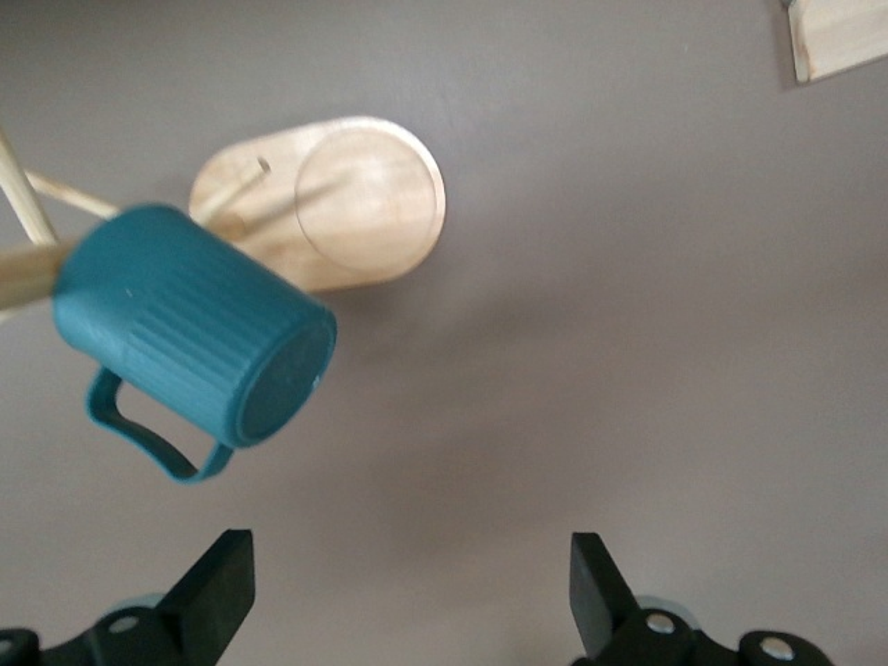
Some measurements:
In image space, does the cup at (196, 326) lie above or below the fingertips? above
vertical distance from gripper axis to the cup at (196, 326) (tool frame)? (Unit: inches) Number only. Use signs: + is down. -2.4
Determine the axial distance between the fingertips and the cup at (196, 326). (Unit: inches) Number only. 2.6
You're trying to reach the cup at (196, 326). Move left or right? left
